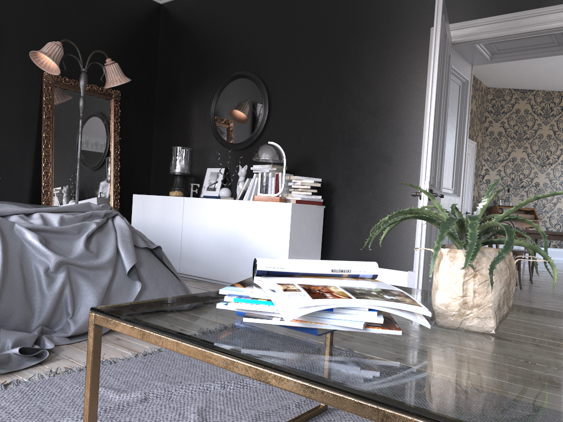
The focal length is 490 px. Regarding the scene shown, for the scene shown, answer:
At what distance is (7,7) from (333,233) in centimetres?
418

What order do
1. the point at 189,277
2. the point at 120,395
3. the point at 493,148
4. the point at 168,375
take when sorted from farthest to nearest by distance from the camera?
the point at 493,148 > the point at 189,277 > the point at 168,375 > the point at 120,395

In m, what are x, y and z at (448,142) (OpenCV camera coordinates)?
(1.56, -0.73, 4.56)

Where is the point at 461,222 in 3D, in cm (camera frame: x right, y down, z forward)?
(42, 0, 113)

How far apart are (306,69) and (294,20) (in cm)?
59

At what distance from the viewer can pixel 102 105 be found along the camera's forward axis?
6054 millimetres

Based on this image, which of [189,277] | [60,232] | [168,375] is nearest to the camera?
[168,375]

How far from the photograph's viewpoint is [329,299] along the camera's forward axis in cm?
96

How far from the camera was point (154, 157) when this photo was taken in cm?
672

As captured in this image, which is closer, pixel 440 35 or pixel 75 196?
pixel 440 35

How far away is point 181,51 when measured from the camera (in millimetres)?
6419

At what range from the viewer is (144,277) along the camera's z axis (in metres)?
3.26

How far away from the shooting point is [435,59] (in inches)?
130

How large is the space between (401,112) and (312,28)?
1441mm

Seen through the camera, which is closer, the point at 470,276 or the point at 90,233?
the point at 470,276

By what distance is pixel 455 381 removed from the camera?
790mm

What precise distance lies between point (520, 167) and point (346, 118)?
791 centimetres

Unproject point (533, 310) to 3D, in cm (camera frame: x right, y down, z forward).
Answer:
(77, 28, 149)

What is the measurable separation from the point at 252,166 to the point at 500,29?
2.85m

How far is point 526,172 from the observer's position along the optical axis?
11149 mm

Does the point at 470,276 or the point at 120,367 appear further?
the point at 120,367

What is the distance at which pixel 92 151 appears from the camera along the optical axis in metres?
5.94

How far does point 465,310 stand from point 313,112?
4.21m
